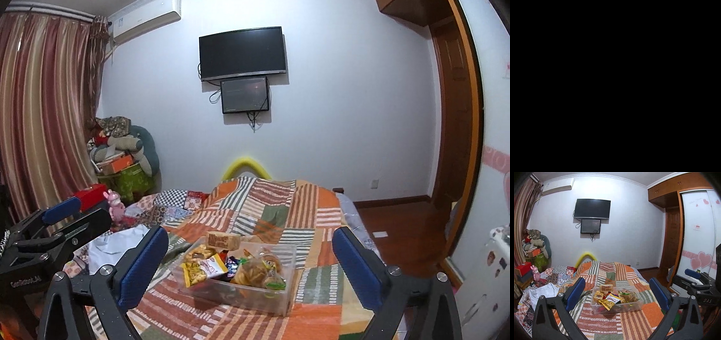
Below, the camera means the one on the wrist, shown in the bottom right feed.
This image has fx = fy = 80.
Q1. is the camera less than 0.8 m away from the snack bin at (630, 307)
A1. Yes

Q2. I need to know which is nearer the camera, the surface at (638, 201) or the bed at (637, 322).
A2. The bed at (637, 322)

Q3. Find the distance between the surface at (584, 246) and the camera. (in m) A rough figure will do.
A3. 1.55 m

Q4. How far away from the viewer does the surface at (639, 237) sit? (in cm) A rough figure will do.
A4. 191 cm

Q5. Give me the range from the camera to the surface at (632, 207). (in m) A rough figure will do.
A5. 1.64 m

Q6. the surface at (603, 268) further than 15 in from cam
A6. Yes

